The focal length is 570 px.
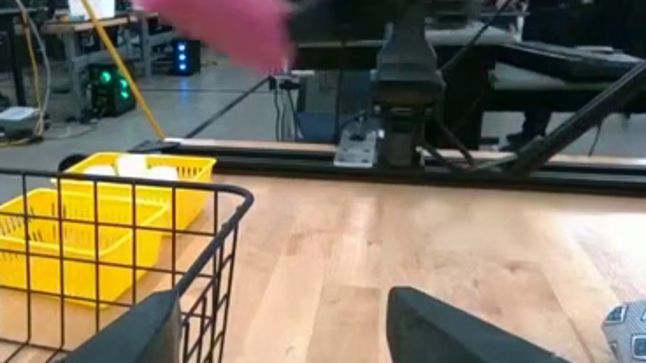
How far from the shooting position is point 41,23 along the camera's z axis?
434.1 centimetres

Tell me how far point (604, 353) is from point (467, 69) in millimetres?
812

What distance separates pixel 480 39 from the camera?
46.41 inches

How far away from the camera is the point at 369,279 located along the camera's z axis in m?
0.523

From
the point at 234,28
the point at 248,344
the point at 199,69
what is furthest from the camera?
the point at 199,69

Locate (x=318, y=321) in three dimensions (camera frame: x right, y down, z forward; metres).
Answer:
(-0.005, 0.111, 0.452)

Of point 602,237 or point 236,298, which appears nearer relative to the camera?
point 236,298

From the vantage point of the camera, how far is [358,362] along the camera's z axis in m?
0.406

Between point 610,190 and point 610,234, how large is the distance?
5.29 inches

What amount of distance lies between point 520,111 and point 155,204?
910 millimetres

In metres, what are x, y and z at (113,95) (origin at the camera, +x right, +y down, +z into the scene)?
(-1.840, -0.759, 4.806)

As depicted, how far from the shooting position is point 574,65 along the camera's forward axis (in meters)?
1.177

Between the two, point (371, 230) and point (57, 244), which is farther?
point (371, 230)

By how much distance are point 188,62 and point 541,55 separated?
516.3 cm

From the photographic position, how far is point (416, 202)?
709mm

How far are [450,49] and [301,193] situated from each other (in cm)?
56.5

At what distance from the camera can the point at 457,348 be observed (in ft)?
0.270

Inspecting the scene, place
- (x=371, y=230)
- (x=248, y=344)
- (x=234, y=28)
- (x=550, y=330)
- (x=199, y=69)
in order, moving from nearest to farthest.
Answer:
1. (x=234, y=28)
2. (x=248, y=344)
3. (x=550, y=330)
4. (x=371, y=230)
5. (x=199, y=69)

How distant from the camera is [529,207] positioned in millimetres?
707

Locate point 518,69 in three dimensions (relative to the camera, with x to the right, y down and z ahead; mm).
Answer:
(407, -237, 1293)

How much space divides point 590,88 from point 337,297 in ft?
2.834

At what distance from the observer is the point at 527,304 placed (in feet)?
1.623

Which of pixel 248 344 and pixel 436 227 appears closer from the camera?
pixel 248 344
